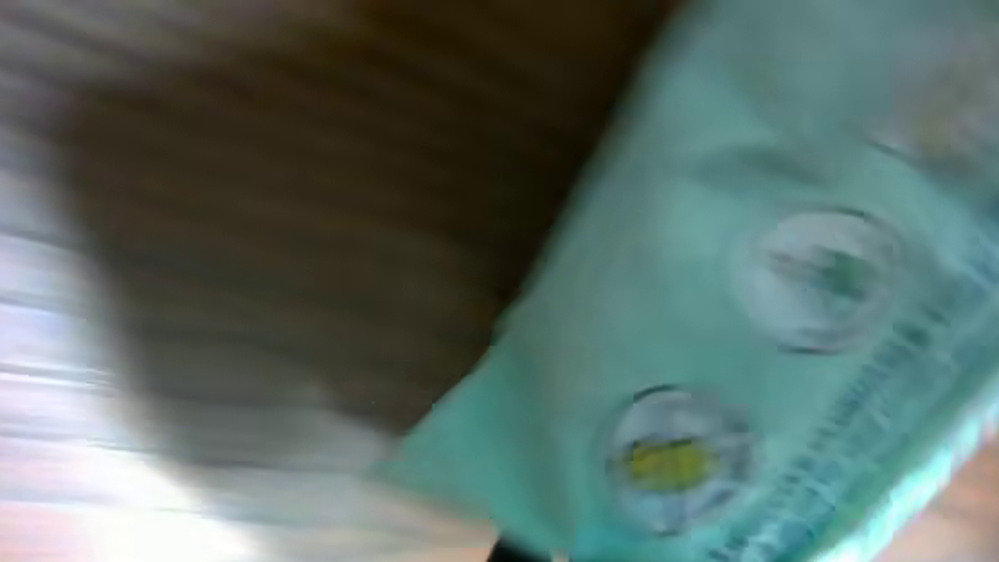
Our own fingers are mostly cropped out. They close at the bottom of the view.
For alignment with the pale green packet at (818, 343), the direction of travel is right.
